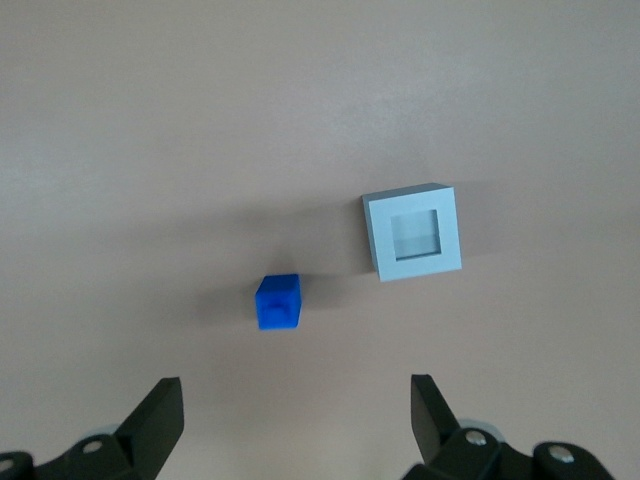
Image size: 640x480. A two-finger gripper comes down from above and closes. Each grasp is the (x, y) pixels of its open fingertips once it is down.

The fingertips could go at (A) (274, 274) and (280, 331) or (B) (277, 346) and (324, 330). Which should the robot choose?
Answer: A

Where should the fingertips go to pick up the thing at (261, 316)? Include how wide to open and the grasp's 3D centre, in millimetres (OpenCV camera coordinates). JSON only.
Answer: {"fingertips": [[250, 305], [306, 301]], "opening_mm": 67, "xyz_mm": [-55, 75, 463]}

